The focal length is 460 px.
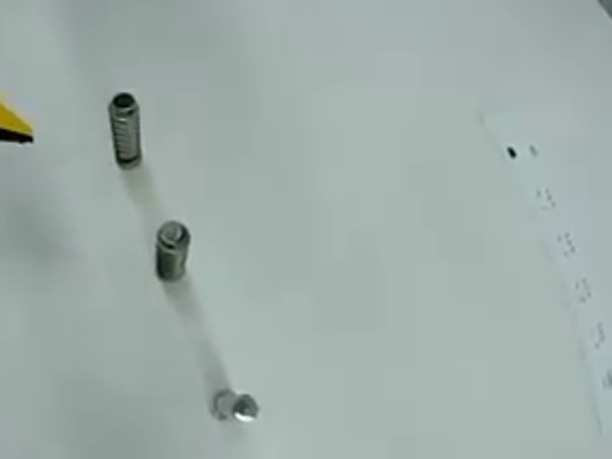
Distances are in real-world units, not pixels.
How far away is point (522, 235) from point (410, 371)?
0.521 feet

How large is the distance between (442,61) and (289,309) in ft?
0.914

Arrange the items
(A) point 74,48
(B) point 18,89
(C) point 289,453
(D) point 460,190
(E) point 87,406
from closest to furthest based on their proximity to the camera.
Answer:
(E) point 87,406 < (C) point 289,453 < (B) point 18,89 < (A) point 74,48 < (D) point 460,190

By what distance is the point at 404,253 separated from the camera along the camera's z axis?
29.6 centimetres

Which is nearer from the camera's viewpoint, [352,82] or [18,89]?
[18,89]

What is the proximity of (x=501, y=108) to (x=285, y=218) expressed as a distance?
0.841 feet

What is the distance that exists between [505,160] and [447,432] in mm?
228

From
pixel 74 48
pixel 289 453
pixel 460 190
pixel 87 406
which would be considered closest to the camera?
pixel 87 406

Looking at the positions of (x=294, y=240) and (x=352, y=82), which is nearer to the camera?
(x=294, y=240)

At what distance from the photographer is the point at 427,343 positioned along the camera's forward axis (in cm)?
27.9

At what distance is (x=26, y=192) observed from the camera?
23.2cm

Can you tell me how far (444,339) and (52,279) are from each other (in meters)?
0.243

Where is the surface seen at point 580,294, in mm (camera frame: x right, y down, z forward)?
(248, 43, 351)

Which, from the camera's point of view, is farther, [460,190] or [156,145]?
[460,190]

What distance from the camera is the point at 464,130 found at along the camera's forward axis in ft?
1.188

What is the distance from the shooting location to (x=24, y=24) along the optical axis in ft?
0.908

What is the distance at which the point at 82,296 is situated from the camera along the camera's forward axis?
222 mm

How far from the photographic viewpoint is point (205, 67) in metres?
0.303

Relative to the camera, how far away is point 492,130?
1.235 ft

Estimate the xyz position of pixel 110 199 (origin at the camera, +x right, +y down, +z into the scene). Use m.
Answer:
(-0.111, -0.020, 0.247)

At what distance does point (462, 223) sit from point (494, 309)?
0.065 m

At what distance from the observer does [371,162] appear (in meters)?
0.315

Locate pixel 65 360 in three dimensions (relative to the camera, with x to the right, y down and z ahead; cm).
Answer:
(-12.4, 6.7, 20.6)
